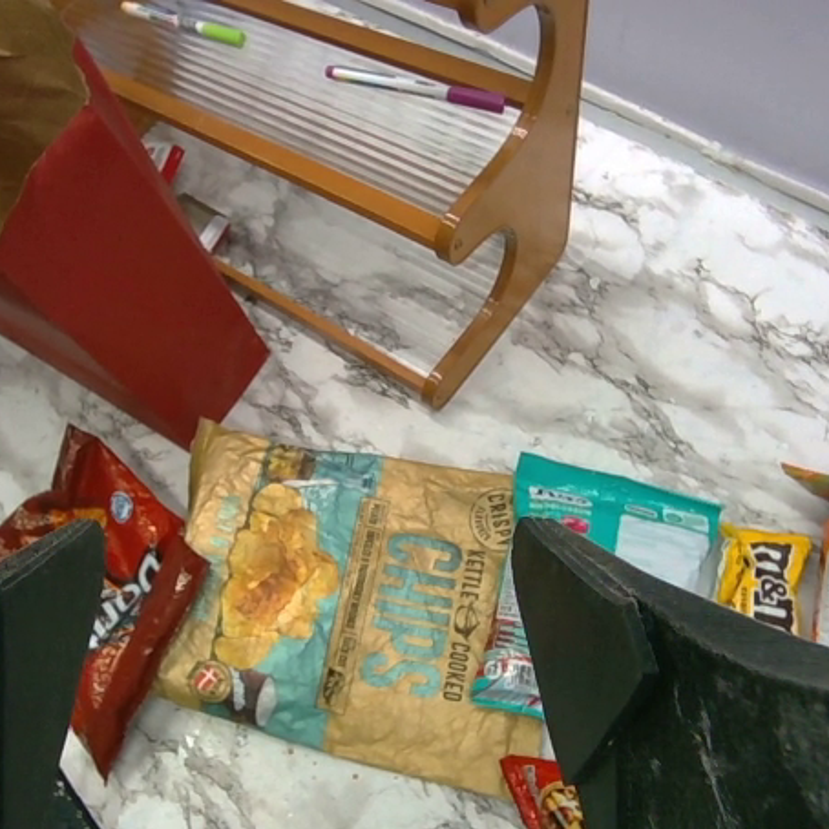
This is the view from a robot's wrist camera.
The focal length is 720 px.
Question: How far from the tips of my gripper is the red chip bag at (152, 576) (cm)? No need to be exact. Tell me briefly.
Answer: I estimate 42 cm.

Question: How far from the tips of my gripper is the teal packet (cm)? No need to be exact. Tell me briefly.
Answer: I estimate 39 cm.

